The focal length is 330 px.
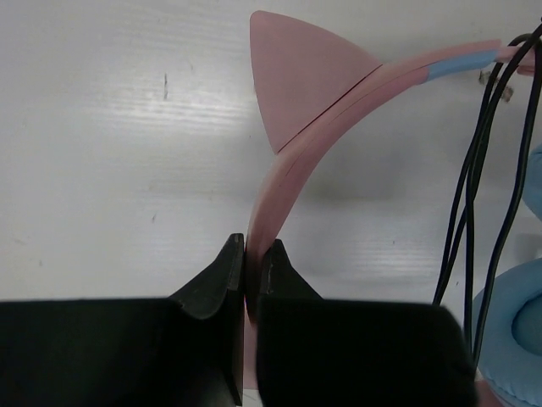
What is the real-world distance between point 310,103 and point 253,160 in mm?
144

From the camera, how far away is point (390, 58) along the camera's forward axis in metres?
0.232

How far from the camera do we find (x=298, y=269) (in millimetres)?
284

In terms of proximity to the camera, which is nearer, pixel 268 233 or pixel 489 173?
pixel 268 233

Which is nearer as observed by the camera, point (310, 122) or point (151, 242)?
point (310, 122)

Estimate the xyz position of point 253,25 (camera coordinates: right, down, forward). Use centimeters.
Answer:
(-0.6, -6.6, 12.0)

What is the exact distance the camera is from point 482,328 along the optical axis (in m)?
0.155

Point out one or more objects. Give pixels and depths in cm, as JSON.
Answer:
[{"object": "pink headband", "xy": [292, 153], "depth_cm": 11.3}, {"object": "pink cat ear", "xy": [301, 71], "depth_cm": 11.4}]

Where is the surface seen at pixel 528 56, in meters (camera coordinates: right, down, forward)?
(0.088, -0.051, 0.112)

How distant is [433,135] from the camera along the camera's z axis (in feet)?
0.817

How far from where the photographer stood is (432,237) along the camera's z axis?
276 millimetres

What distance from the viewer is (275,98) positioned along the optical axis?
120 millimetres

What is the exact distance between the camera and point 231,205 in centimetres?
26.6

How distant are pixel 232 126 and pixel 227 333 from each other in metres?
0.200

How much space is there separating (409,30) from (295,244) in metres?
0.177

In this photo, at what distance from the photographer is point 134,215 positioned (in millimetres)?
268

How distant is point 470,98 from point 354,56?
0.177m

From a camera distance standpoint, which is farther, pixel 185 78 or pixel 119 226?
pixel 119 226
